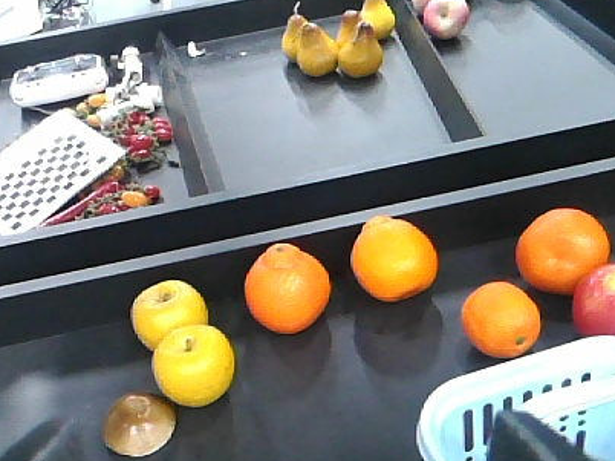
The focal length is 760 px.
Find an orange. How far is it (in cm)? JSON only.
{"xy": [565, 245], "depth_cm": 77.0}
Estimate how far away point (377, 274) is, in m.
0.796
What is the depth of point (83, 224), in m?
0.923
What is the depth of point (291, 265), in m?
0.788
